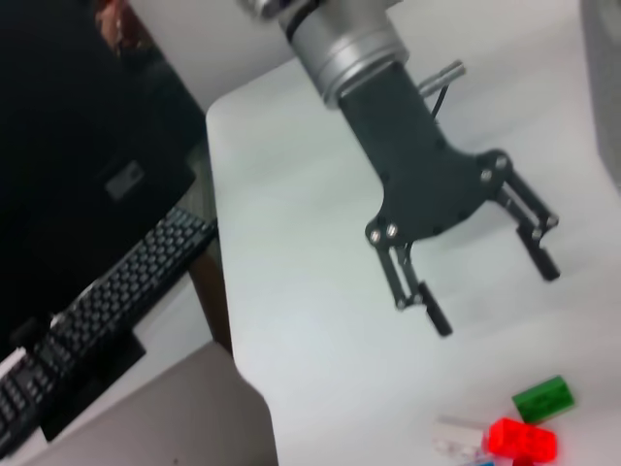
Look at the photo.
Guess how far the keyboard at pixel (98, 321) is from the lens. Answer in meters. Approximately 0.858 meters
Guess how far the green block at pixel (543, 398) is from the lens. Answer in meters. Approximately 0.347 meters
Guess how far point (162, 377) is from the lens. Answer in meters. Approximately 0.784 meters
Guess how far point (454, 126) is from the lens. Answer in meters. Approximately 0.532 meters
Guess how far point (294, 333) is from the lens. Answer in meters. Approximately 0.465 meters
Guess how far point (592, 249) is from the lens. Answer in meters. Approximately 0.403 meters
